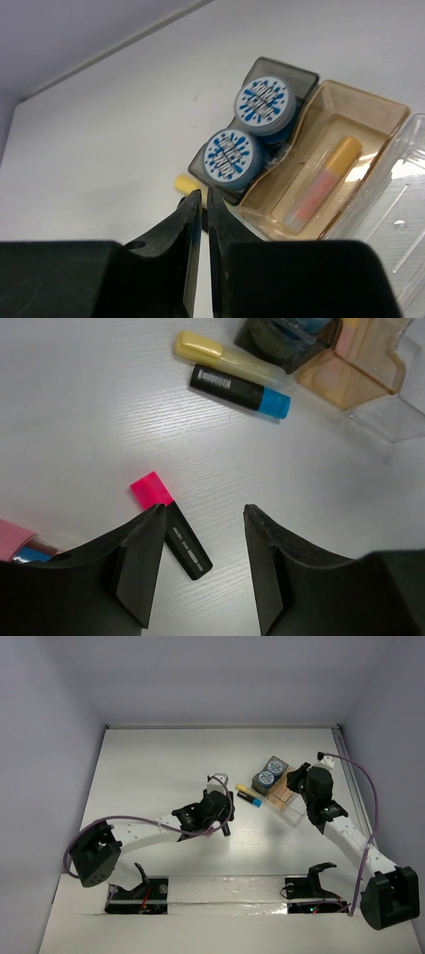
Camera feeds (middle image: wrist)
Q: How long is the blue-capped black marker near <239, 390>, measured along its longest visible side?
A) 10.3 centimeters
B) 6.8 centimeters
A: A
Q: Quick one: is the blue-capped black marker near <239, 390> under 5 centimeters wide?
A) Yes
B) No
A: A
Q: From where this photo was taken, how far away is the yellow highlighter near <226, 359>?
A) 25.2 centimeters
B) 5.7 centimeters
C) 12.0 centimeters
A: A
